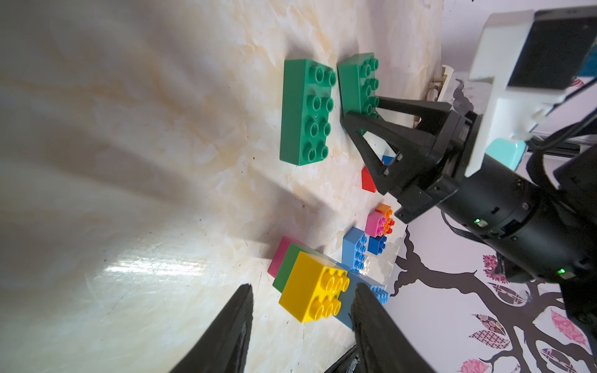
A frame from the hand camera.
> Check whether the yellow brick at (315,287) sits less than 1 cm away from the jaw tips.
nope
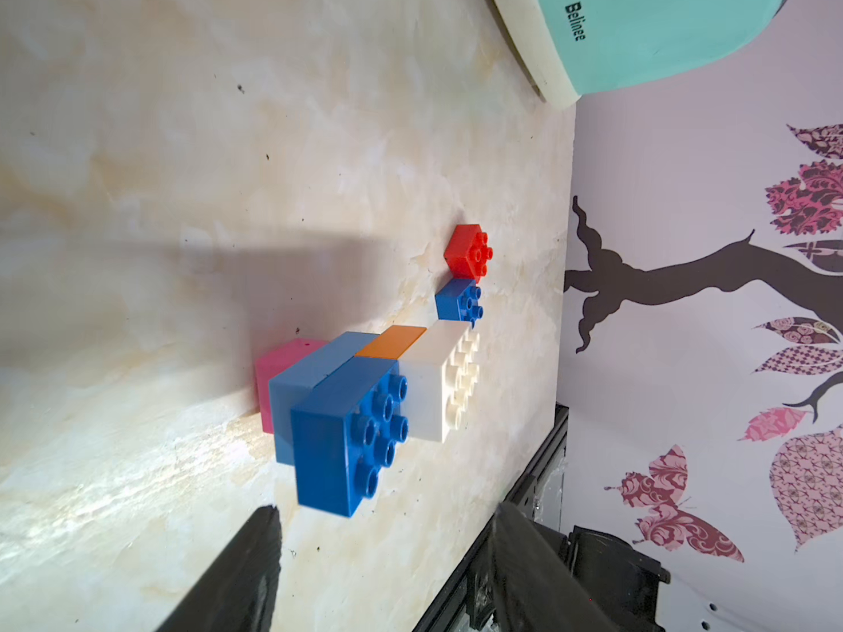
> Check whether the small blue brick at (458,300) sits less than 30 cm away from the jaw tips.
yep
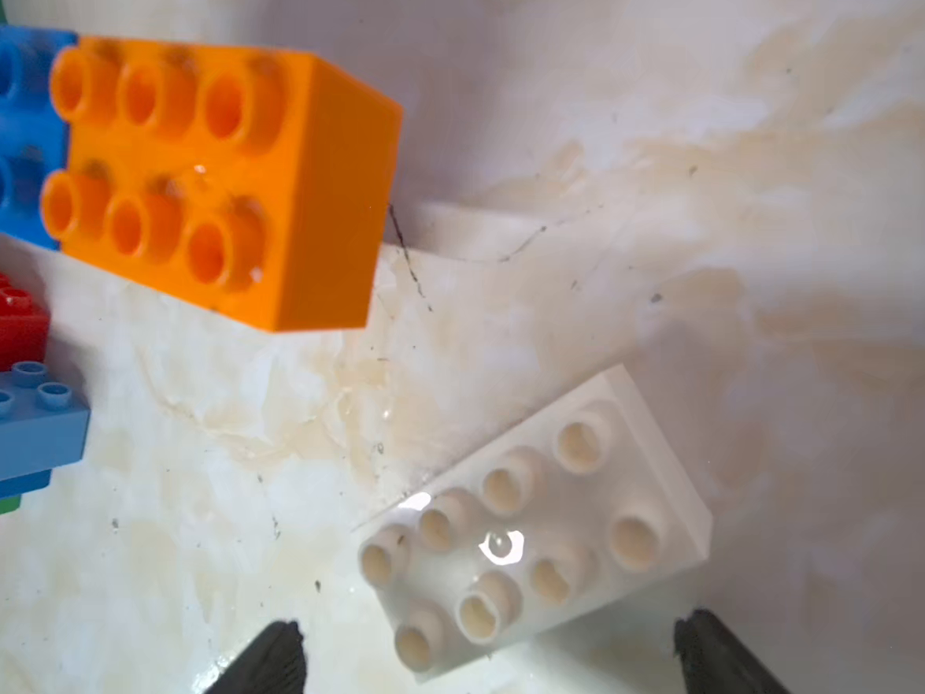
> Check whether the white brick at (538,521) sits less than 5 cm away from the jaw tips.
yep
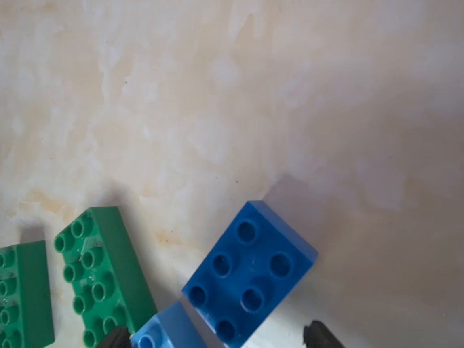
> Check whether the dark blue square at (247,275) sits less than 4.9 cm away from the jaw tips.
yep
